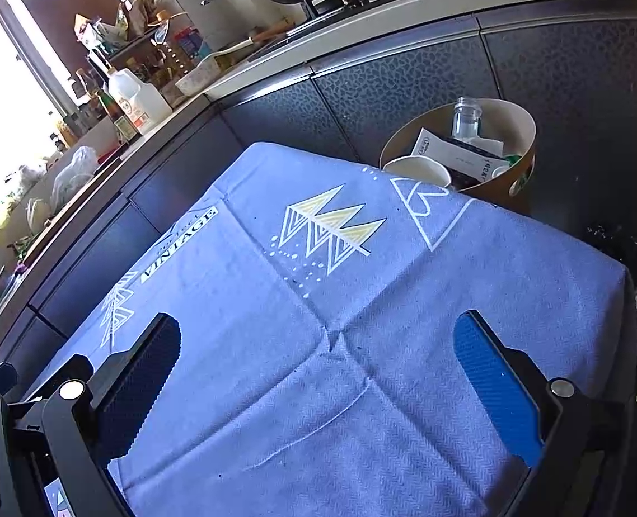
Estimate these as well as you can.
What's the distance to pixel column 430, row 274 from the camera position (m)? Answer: 0.248 metres.
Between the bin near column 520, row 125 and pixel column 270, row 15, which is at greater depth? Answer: Pixel column 270, row 15.
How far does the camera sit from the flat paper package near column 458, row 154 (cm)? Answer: 36.0 centimetres.
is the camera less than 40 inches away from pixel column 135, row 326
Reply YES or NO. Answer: YES.
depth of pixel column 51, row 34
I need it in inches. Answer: 36.0 inches.
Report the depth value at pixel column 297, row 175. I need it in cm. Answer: 44.6 centimetres.
